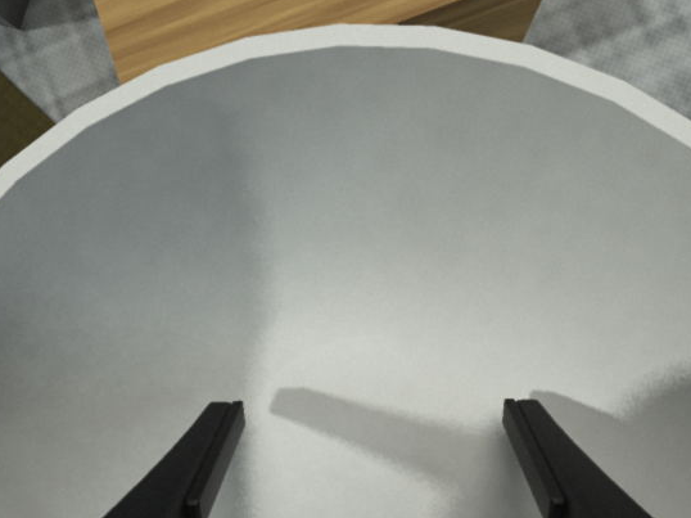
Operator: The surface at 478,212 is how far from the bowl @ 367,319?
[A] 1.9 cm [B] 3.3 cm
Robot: [B]
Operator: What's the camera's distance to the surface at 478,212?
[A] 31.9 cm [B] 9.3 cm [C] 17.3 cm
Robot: [B]
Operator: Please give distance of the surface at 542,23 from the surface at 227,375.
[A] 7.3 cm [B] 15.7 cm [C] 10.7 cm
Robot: [C]
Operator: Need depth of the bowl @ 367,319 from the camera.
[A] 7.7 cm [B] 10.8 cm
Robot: [B]
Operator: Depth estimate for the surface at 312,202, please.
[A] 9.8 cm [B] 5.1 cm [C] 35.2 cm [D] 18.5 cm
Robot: [A]
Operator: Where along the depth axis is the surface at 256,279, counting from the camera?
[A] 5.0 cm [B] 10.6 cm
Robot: [B]
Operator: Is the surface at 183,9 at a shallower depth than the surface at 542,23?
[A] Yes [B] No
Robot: [A]
